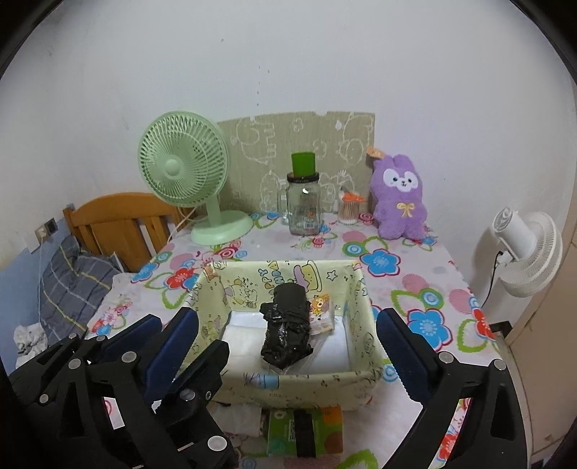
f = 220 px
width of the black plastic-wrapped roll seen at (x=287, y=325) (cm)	4.4
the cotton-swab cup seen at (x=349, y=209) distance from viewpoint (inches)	20.6
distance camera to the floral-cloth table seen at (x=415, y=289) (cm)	33.0
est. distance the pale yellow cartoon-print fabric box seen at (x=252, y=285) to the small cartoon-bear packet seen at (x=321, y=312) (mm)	95
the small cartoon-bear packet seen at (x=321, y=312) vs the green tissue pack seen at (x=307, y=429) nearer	green tissue pack
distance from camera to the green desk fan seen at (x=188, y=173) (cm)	38.5
